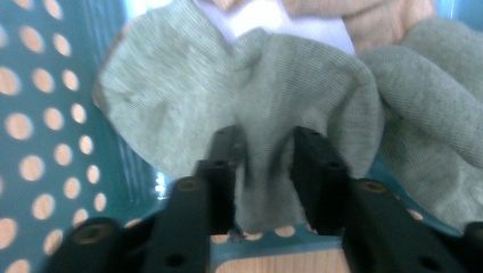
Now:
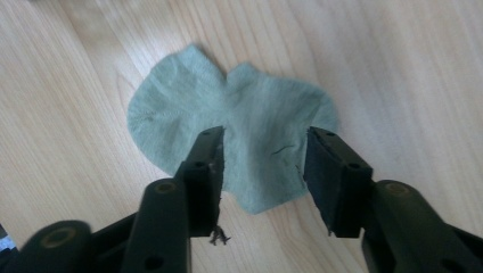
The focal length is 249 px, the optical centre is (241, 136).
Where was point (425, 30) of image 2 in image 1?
out of view
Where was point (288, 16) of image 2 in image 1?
out of view
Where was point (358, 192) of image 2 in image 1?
on the gripper
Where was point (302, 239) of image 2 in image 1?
out of view
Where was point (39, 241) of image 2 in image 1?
on the gripper
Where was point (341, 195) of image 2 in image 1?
on the gripper
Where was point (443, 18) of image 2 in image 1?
out of view
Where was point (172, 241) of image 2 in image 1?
on the gripper
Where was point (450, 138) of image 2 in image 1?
out of view
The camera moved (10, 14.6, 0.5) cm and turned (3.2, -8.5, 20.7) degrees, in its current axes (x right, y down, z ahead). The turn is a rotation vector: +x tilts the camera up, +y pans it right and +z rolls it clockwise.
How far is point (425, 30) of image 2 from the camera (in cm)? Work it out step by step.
Same point in image 1: out of view, so can't triangulate
Estimated depth ≈ 14.5 cm
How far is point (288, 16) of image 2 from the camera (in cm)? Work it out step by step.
Same point in image 1: out of view, so can't triangulate
Estimated depth ≈ 14.5 cm
